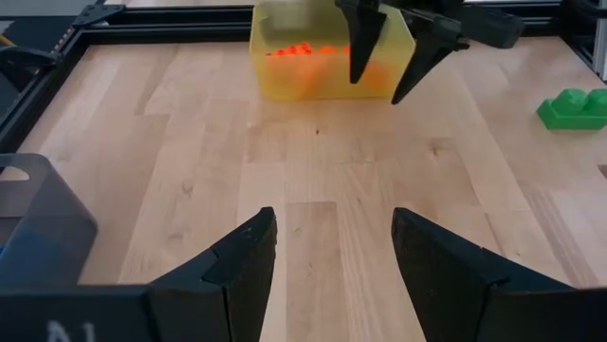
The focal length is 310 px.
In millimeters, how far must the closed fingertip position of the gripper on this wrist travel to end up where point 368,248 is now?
170

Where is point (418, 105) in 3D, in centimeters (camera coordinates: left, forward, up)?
(-13.8, 37.5, 8.4)

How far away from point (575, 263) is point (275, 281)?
0.255 m

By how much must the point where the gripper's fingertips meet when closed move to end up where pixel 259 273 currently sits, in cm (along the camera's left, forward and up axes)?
(2.3, -2.8, -0.7)

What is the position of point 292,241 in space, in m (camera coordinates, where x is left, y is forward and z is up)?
(0.012, 0.271, -0.059)

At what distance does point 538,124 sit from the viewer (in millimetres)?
357

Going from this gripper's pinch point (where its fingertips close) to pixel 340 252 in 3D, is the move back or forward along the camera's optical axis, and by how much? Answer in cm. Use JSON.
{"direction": "forward", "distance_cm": 15.6}

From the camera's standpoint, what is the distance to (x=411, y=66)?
271 millimetres

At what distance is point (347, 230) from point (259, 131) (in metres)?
0.152

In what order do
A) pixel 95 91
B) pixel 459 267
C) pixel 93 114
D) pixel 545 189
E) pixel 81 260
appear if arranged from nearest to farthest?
pixel 459 267 → pixel 81 260 → pixel 545 189 → pixel 93 114 → pixel 95 91

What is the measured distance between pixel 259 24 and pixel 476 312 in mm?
398

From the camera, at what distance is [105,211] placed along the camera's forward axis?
28.9cm

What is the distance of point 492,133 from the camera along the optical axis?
0.348 metres

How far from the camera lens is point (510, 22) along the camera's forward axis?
0.679ft

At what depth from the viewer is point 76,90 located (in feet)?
1.286

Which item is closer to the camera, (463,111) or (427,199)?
(427,199)

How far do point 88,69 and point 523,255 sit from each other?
55.3cm

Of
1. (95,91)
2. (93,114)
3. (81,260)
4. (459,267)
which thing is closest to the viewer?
(459,267)

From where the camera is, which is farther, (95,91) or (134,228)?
(95,91)

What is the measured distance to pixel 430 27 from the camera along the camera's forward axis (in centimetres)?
24.6

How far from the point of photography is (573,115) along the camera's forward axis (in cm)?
34.1

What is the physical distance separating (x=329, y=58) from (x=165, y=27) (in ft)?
0.915

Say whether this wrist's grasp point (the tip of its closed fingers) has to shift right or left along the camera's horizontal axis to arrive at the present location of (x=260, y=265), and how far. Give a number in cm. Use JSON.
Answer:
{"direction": "left", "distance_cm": 2.2}

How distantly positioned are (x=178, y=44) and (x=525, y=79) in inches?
19.29

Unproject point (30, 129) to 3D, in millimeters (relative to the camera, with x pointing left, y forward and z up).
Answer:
(318, 351, 51)

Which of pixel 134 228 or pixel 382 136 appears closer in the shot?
pixel 134 228

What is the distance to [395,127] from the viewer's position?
13.91 inches
